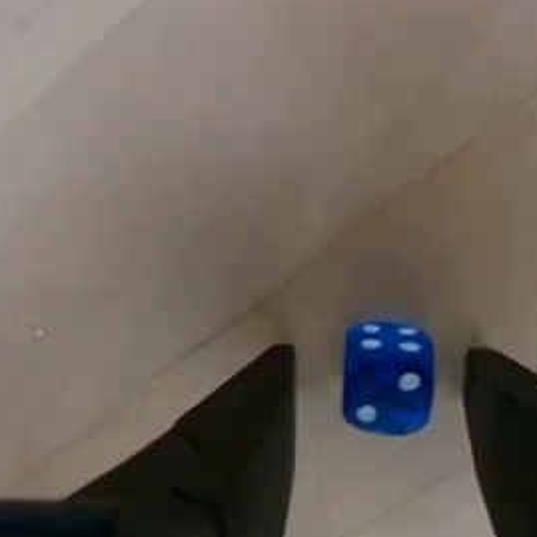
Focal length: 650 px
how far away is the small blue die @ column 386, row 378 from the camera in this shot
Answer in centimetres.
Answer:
~10.2 centimetres
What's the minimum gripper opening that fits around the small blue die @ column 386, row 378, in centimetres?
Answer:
~1.5 centimetres
